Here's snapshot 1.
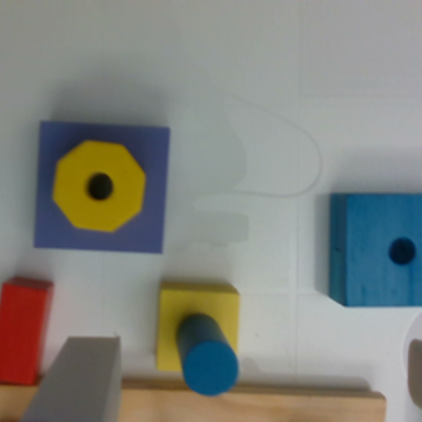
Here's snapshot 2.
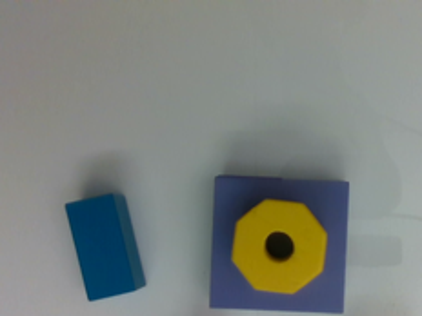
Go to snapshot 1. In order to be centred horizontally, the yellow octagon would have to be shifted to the right.
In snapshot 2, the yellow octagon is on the right.
